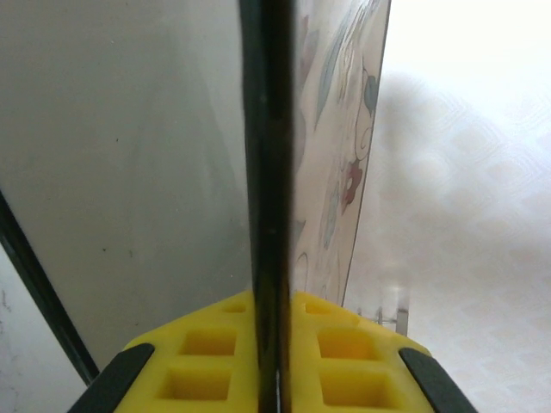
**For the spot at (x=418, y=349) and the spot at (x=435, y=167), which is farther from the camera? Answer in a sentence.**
Looking at the spot at (x=418, y=349) and the spot at (x=435, y=167), the one further back is the spot at (x=435, y=167).

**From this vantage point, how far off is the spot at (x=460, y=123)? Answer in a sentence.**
The spot at (x=460, y=123) lies at roughly 0.323m from the camera.

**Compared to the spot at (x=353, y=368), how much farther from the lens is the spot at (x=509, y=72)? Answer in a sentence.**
Seen from the camera, the spot at (x=509, y=72) lies further off than the spot at (x=353, y=368) by about 0.232m.

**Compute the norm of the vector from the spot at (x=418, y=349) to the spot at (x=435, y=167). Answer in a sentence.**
The estimated distance from the spot at (x=435, y=167) to the spot at (x=418, y=349) is 0.329m.

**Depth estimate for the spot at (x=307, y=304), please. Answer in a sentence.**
The camera sees the spot at (x=307, y=304) at a depth of 0.083m.

